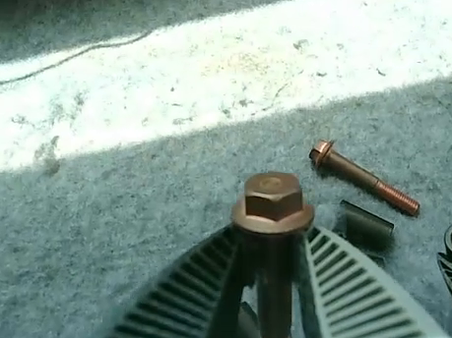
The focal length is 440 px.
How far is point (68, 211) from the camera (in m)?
0.278
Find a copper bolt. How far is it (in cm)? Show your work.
Pixel: (324, 156)
Endpoints: (314, 147), (405, 213)
Span in the image = √((405 − 314)² + (213 − 147)²) = 112 px
True span ≈ 6.9 cm
Depth = focal length × true span / span in the image = 440 × 6.9 / 112 = 27.1 cm
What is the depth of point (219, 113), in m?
0.305
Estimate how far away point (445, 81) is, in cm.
31.1
